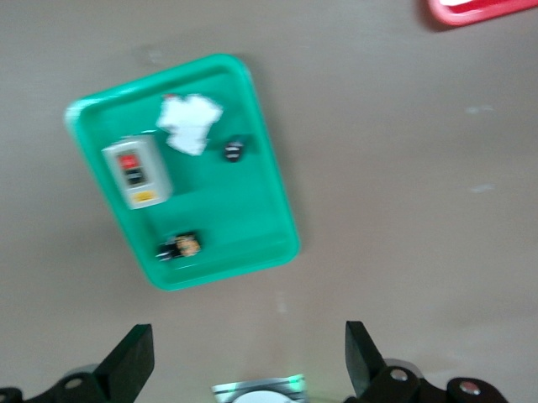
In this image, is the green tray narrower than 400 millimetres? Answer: Yep
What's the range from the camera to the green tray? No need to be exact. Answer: About 528 millimetres
